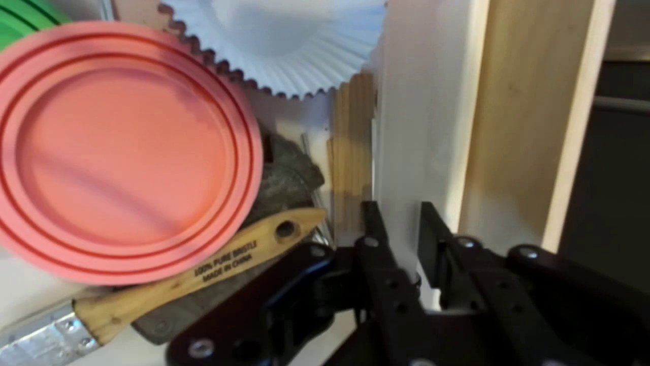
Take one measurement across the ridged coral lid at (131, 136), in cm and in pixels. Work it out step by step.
Actual size ≈ 9.1 cm
Endpoints: (131, 24), (131, 284)
Apparent size = 284 - 24 = 260 px
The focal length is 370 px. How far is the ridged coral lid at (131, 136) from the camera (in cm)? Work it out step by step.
Distance = focal length * actual size / apparent size = 370 * 9.1 / 260 = 12.9 cm
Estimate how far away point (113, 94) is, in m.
0.130
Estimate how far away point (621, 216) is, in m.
0.394
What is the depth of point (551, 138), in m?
0.138
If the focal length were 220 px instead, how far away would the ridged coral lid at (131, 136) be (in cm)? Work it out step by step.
Distance = focal length * actual size / apparent size = 220 * 9.1 / 260 = 7.7 cm
